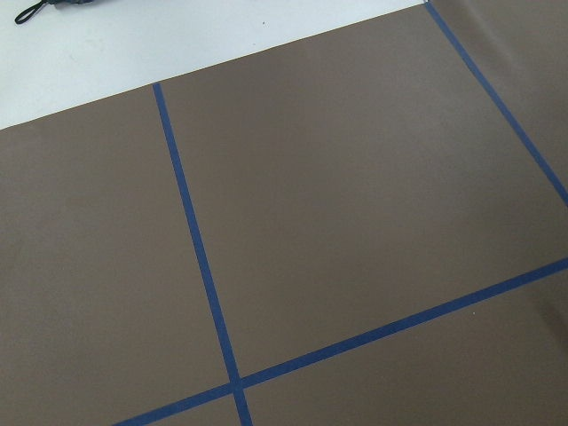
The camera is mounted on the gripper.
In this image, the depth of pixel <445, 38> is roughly 22.0in.
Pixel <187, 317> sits 16.7in from the camera.
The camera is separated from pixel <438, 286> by 16.6in.
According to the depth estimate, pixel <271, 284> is 17.1in from the camera.
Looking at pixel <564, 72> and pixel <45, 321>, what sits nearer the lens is pixel <45, 321>.
